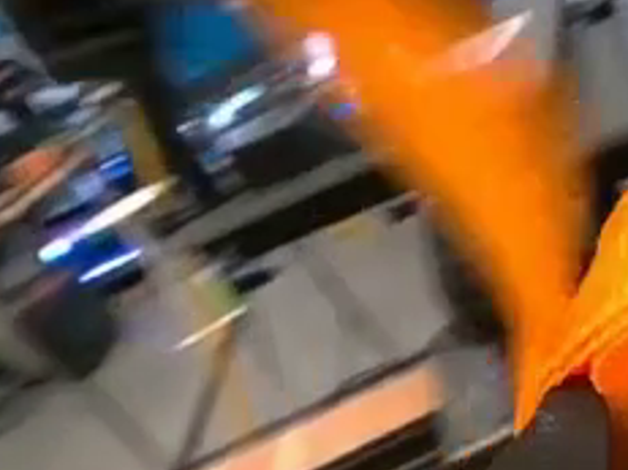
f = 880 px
Distance of pixel [409, 460] from the lens?
Around 61.5cm.
Distance of pixel [175, 436] from the lens?
Around 316.8cm.
Distance of pixel [602, 338] from the lens?
Around 9.3cm.
Distance of pixel [460, 417] from the lens?
Around 61.0cm.
Distance of pixel [607, 12] from the lens?
Around 124.9cm.
Distance of pixel [61, 455] from the lens?
Around 355.4cm.
